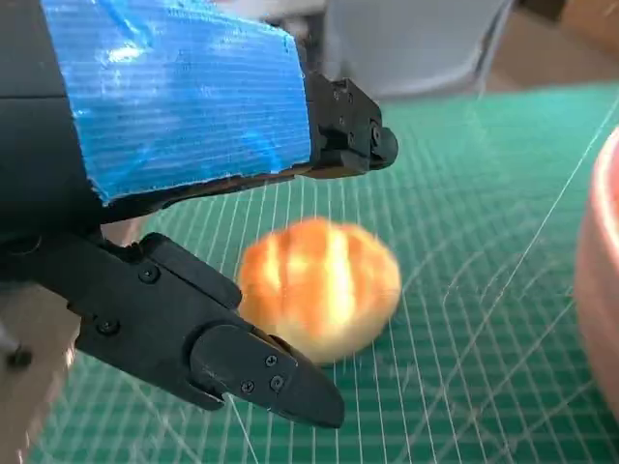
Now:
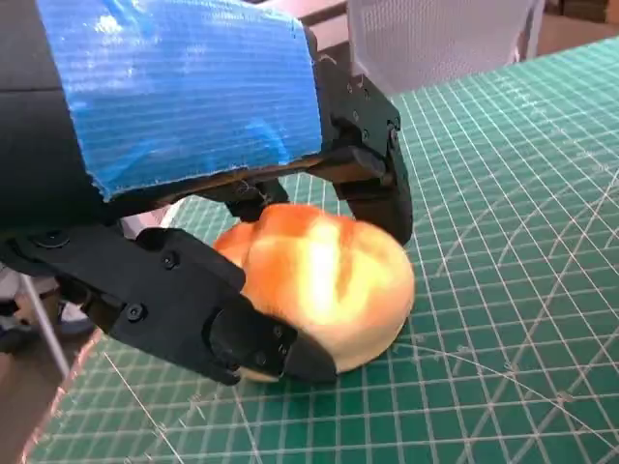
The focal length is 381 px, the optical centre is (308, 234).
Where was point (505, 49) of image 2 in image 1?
[470, 49]
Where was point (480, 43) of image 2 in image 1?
[449, 39]
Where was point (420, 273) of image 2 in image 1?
hidden
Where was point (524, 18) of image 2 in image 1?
[492, 22]
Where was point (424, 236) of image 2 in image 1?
hidden
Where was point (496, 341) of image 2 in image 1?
[435, 366]
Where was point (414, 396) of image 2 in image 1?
[371, 406]
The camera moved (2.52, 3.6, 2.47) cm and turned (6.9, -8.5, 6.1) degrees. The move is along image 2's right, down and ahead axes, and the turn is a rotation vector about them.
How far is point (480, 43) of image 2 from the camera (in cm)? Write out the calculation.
Match in image 1: (449, 39)
Lens distortion: small
With the camera's turn undone = (449, 39) rotated by (-6.9, 8.5, -6.1) degrees = (487, 67)
Parallax in y = 67 - 43 = 24 px
Pixels from centre = 67 - 234 = -167 px
Depth = (focal length * move down - pixels from centre * move ahead) / parallax = (381 * 3.6 - (-167) * 2.47) / 24 = (1371.6 - (-412.49)) / 24 = 1784.09 / 24 = 74.3 cm
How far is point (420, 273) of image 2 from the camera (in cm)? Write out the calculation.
Match in image 1: hidden, so can't triangulate
Depth: about 16.6 cm
